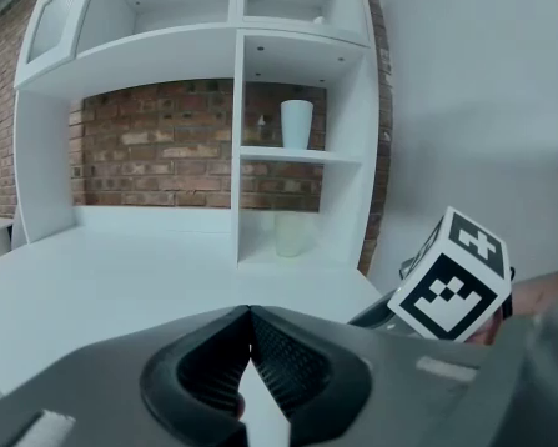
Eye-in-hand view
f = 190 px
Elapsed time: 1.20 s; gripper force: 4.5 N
Checking: how far is the white vessel @ <297, 121> from the brick wall @ <150, 137>? (in m) Tell me briefly.
Answer:
I get 0.538 m.
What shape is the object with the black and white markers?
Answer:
It is shaped like a cube.
Along the viewing direction, how far away is the spot at <368, 71>? (in m) Tell me briefly.
Answer:
Roughly 0.324 m from the viewpoint.
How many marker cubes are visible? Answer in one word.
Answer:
One
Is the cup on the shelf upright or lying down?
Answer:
The cup on the shelf is upright.
What depth does the camera see the brick wall @ <150, 137> at? (in m) Tell me briefly.
Answer:
The camera is 0.554 m from the brick wall @ <150, 137>.
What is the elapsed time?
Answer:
1.20 s
